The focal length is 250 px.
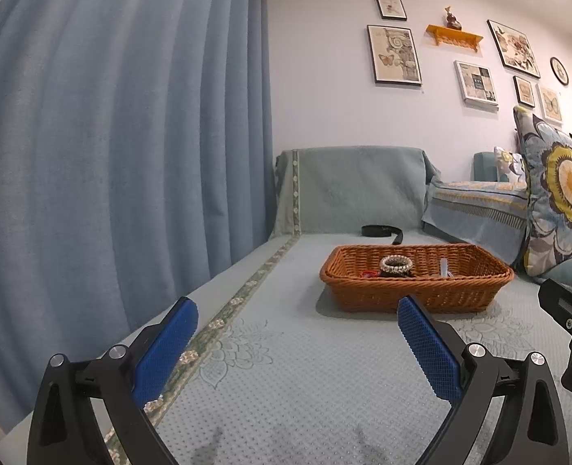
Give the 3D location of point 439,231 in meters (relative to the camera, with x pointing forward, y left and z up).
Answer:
(0.904, -0.637, 0.004)

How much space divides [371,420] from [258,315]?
237 millimetres

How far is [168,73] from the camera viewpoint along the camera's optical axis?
455 millimetres

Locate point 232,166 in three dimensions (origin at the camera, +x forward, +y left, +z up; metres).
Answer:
(0.864, 0.194, 0.236)

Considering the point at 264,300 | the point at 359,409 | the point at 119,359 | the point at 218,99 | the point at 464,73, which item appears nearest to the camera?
the point at 119,359

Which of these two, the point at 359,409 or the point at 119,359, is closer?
the point at 119,359

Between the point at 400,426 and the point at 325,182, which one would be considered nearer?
the point at 400,426

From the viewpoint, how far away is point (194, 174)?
638 millimetres

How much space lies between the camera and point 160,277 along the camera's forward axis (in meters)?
0.498

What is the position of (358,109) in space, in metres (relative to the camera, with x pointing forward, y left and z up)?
(1.281, -0.413, 0.710)

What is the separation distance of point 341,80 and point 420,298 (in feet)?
4.599

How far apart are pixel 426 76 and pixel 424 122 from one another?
0.323 m

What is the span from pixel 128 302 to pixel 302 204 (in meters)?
0.935

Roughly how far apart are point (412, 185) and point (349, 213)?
35.7 cm

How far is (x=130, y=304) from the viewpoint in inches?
17.22

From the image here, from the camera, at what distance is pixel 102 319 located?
337mm

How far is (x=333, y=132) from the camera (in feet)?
4.369

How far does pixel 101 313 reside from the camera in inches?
13.22

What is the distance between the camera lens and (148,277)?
1.568 feet

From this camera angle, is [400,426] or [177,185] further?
[177,185]

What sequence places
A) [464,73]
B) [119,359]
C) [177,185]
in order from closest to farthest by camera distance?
[119,359], [177,185], [464,73]

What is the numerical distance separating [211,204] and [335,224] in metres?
0.627

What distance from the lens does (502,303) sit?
27.3cm
